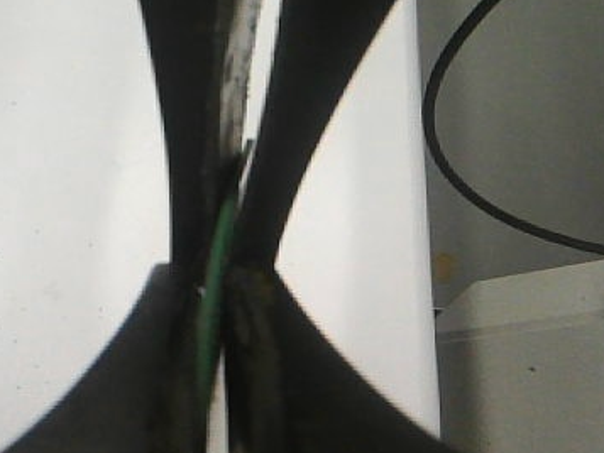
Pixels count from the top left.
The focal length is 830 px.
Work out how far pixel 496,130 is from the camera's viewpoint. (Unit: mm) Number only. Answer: 1159
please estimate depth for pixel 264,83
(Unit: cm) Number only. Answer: 35.8
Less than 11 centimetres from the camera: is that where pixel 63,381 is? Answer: no
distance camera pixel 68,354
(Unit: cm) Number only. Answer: 27.5
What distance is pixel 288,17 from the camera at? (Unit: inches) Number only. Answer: 4.2
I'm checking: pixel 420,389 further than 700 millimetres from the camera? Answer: no
